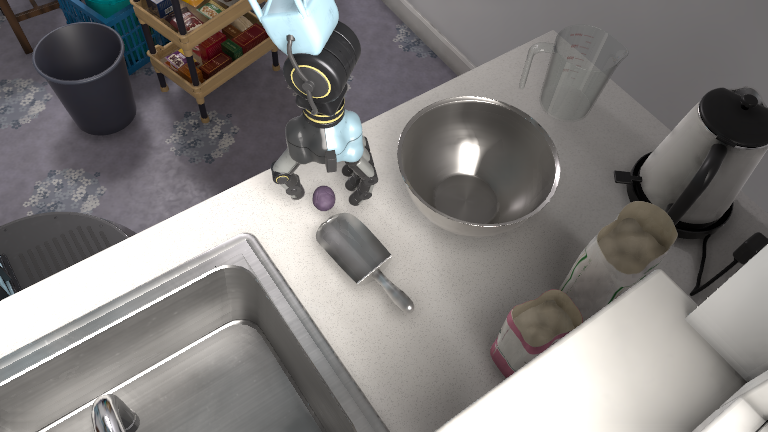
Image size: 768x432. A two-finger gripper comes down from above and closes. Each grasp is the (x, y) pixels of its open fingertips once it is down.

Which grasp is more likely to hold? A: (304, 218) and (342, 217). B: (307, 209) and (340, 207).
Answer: B

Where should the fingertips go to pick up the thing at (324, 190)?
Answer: [[307, 202], [341, 201]]

